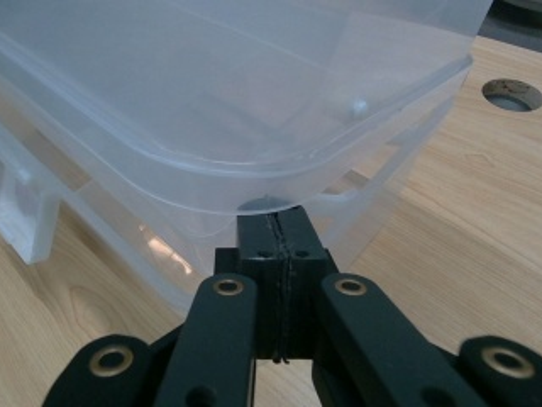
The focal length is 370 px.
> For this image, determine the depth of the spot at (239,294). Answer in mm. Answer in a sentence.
The range from the camera to the spot at (239,294) is 69 millimeters.
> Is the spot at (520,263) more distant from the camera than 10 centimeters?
yes
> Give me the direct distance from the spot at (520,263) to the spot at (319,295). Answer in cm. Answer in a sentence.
In the real scene, the spot at (520,263) and the spot at (319,295) are separated by 23.4 centimeters, point to point.
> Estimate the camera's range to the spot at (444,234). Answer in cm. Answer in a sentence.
Seen from the camera, the spot at (444,234) lies at a depth of 26.5 centimeters.
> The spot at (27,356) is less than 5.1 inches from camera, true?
no
